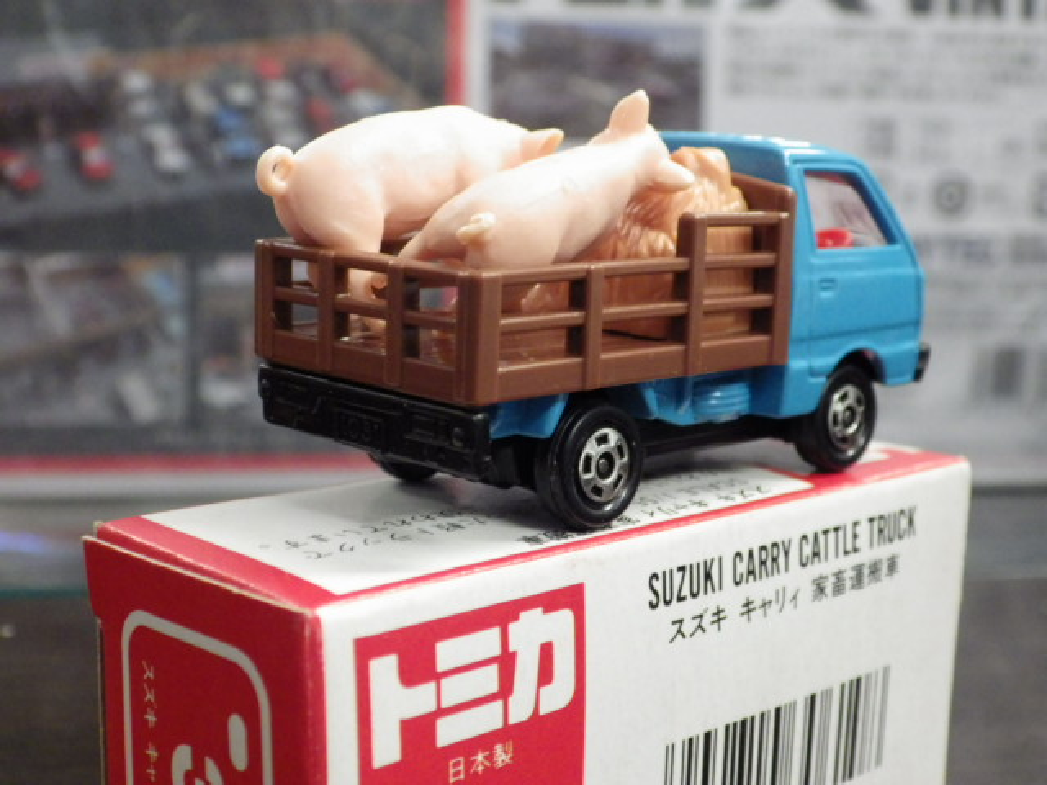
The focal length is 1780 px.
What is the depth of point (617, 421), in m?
0.142
